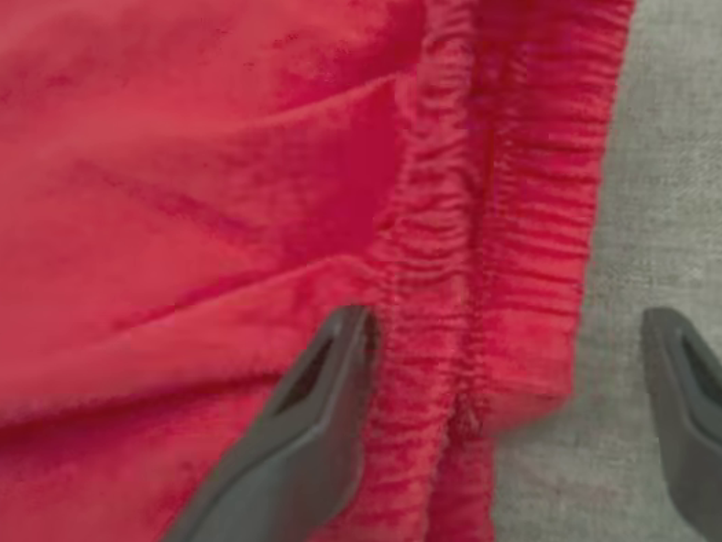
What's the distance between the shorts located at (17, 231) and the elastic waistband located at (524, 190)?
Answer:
approx. 10.2 cm
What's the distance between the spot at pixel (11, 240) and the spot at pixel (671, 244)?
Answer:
approx. 12.6 cm
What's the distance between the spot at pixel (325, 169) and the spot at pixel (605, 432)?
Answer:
approx. 6.4 cm
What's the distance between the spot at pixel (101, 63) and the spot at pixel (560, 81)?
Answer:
approx. 10.0 cm
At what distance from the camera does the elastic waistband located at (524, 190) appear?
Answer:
approx. 10.4 cm
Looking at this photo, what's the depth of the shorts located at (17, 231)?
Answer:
approx. 14.6 cm
